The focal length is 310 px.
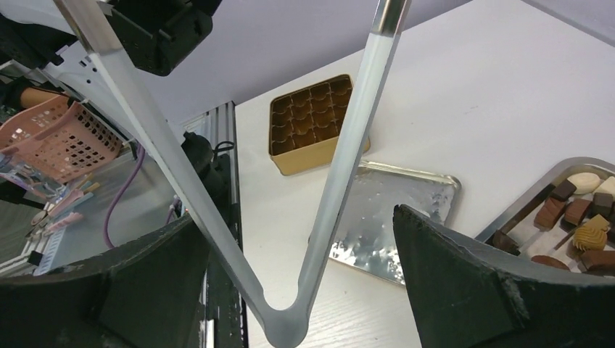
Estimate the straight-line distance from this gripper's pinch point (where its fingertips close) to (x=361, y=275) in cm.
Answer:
32.0

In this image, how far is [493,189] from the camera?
0.441 m

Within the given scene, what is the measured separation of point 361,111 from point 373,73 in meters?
0.013

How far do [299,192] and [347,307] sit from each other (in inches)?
8.69

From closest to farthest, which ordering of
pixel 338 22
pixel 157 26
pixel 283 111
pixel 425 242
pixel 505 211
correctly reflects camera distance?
pixel 425 242
pixel 157 26
pixel 505 211
pixel 283 111
pixel 338 22

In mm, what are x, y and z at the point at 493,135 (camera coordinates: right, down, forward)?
(298, -62, 495)

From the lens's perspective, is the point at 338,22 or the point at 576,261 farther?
the point at 338,22

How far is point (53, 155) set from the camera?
31.87 inches

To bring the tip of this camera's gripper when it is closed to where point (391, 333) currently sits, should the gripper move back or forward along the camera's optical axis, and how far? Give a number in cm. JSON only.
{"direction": "forward", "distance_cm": 22.8}

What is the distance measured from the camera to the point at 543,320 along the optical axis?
2.21 inches

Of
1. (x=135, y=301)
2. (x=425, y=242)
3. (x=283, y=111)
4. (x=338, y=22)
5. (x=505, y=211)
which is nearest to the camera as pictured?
(x=135, y=301)

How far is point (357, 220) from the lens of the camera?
486 mm

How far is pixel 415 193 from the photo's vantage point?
48.1cm

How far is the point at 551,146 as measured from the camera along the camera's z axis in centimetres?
44.9

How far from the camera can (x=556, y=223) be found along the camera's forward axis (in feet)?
1.265

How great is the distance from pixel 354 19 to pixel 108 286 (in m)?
0.813

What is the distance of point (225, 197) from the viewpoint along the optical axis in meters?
0.619

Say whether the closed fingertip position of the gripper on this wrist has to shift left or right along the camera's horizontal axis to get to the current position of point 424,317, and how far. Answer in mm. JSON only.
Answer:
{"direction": "right", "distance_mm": 44}

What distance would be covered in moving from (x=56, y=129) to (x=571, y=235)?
1.026m

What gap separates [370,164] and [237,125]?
1.239 feet

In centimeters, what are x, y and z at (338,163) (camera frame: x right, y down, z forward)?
(1.2, -0.4, 11.8)

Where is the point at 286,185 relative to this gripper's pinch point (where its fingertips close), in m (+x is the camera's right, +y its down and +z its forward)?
(-0.034, 0.004, 0.440)

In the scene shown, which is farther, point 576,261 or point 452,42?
point 452,42

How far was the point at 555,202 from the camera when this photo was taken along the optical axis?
38.7 cm

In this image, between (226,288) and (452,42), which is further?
(452,42)

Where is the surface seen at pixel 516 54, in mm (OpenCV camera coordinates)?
(397, -229, 587)

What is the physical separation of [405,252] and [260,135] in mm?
611
